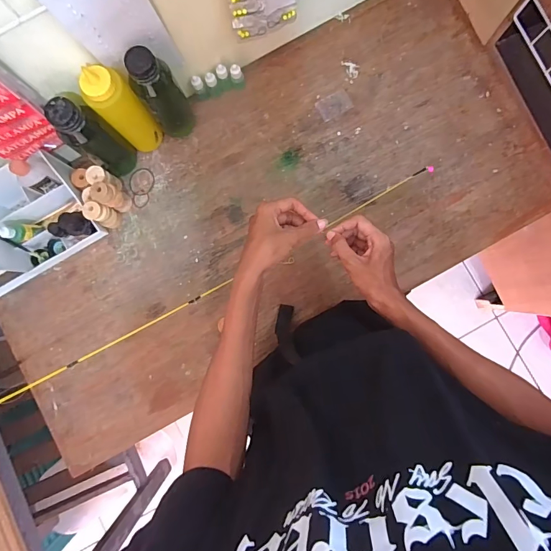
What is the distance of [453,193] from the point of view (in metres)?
0.658

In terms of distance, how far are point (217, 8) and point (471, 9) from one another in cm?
54.8

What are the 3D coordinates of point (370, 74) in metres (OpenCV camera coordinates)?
(0.171, -0.359, 0.671)

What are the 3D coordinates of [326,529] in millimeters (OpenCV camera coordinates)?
(32, 157, 242)

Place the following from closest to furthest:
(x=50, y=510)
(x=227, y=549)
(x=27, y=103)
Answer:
1. (x=227, y=549)
2. (x=27, y=103)
3. (x=50, y=510)

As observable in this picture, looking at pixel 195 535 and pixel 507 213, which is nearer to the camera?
pixel 195 535

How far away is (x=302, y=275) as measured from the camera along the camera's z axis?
2.186 ft

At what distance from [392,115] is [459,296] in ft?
2.999

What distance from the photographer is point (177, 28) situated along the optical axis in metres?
0.539

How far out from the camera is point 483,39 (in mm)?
763

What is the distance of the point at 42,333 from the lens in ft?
2.220

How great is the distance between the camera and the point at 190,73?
63.0 centimetres

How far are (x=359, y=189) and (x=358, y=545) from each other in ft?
1.792

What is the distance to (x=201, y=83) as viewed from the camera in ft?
2.125

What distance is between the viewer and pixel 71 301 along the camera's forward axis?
26.68 inches

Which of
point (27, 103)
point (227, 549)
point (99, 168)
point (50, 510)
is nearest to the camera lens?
point (227, 549)

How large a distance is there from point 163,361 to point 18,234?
1.043 feet

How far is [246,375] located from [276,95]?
1.639 ft

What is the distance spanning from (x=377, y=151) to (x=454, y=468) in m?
0.540

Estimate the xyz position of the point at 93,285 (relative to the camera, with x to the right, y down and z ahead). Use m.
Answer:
(-0.321, 0.017, 0.681)

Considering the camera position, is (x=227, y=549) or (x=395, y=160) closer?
(x=227, y=549)

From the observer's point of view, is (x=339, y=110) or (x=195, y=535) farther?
(x=339, y=110)

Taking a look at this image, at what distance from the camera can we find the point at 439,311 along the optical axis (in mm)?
1399
